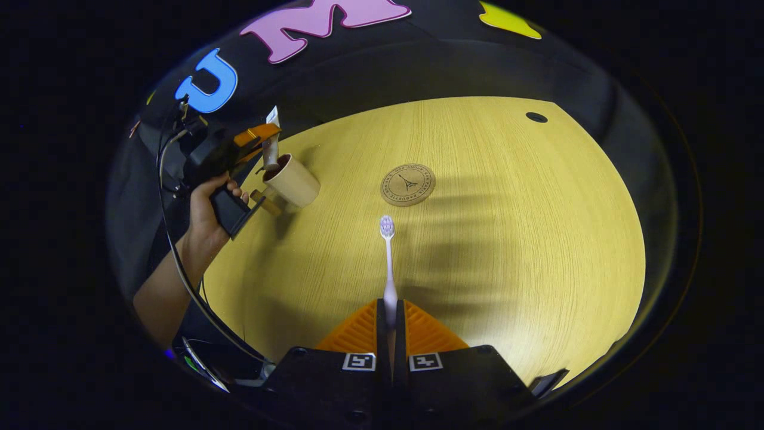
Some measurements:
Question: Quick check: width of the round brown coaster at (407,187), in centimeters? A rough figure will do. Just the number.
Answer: 9

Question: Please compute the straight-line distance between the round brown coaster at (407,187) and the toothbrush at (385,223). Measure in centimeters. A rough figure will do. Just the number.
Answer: 15

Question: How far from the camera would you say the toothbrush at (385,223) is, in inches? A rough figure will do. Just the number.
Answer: 7

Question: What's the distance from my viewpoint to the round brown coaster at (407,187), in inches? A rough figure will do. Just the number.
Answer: 12

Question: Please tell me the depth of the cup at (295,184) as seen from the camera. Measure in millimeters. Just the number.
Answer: 329

